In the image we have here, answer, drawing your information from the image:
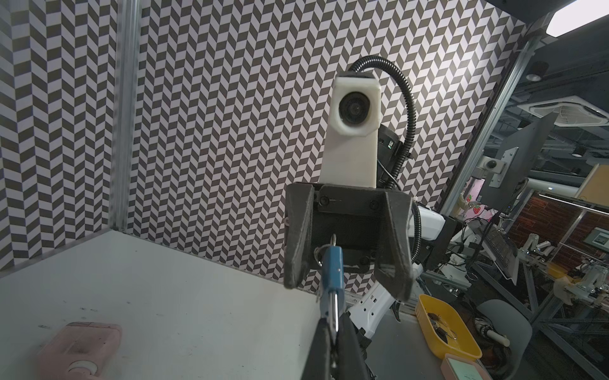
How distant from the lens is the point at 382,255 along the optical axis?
0.15 m

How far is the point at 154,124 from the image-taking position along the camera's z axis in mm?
630

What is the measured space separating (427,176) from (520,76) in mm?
335

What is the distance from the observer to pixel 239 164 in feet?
2.21

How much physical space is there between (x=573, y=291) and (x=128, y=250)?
3252 mm

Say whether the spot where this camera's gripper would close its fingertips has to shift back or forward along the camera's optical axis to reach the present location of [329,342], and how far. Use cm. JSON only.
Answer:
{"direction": "back", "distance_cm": 1.8}

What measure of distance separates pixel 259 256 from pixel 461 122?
2.550ft

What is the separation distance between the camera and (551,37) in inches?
19.76

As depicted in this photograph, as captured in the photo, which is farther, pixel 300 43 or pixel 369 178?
pixel 300 43

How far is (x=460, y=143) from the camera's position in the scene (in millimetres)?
657

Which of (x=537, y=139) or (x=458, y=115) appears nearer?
(x=537, y=139)

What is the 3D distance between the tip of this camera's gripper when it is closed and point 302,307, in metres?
0.62

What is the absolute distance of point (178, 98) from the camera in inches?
24.03

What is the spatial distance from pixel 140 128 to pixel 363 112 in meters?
0.78

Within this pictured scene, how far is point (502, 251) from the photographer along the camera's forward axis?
652 mm

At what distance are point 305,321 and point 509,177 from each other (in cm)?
67.4

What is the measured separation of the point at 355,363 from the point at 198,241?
32.65 inches

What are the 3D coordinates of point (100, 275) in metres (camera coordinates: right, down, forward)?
(-0.554, 0.151, 0.514)

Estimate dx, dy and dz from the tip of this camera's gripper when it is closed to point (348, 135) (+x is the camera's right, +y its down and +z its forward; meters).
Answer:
(0.015, -0.099, 0.055)

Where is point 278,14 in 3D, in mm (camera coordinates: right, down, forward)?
(-131, -476, 555)

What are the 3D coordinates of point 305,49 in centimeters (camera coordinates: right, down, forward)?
(-6.1, -40.8, 58.0)

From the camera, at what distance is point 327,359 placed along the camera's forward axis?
0.07m

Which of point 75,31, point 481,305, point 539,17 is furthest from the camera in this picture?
point 481,305

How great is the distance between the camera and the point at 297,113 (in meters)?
0.63

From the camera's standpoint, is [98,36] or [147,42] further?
[147,42]

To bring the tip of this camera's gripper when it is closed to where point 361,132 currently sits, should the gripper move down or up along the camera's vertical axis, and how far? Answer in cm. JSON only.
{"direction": "up", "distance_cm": 10.1}

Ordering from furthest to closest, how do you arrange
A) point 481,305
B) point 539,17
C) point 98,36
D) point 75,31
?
point 481,305 → point 539,17 → point 98,36 → point 75,31
